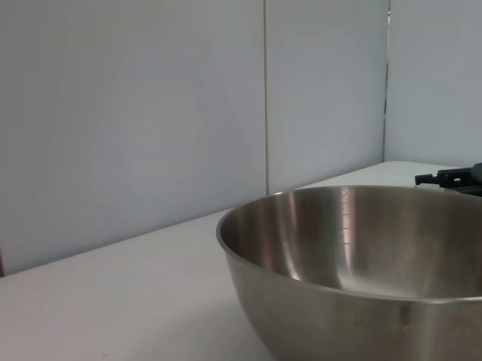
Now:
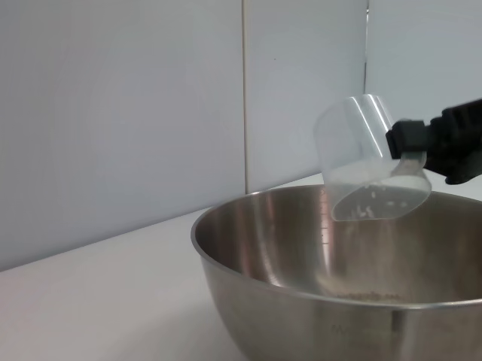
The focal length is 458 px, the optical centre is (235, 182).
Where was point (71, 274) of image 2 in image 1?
[102, 270]
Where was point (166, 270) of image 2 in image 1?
[191, 267]
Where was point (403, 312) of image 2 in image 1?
[420, 306]
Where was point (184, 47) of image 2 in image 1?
[210, 51]
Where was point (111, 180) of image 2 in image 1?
[139, 180]
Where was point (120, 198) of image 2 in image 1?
[147, 198]
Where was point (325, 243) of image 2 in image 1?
[347, 243]
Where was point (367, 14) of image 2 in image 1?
[389, 16]
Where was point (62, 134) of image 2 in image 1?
[93, 136]
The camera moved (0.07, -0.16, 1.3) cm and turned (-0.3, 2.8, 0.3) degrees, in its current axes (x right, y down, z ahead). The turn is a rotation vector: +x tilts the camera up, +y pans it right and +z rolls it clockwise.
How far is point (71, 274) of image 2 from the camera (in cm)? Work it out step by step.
Same point in image 1: (102, 270)
Lens distortion: small
Without the rotation = (102, 270) rotated by (0.3, -2.8, -0.3) degrees = (78, 270)
Disparity in x = 78 − 71 = 7 px, too small to triangulate
Estimated depth ≈ 45.5 cm
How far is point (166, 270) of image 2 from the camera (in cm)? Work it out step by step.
Same point in image 1: (191, 267)
Lens distortion: small
Without the rotation = (191, 267) rotated by (0.3, -2.8, -0.3) degrees = (169, 265)
Disparity in y = 265 − 270 = -5 px, too small to triangulate
Estimated depth ≈ 45.5 cm
